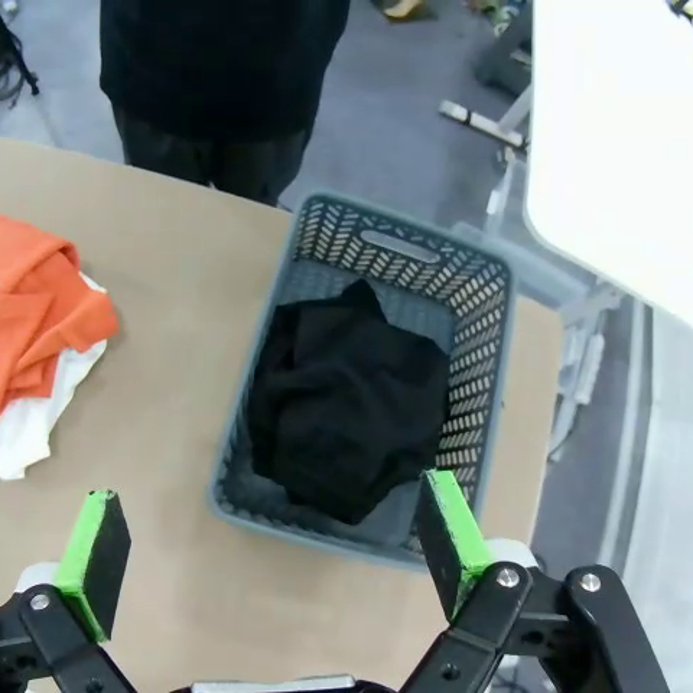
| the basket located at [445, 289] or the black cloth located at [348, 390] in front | the black cloth |
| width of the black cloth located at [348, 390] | 161 mm |
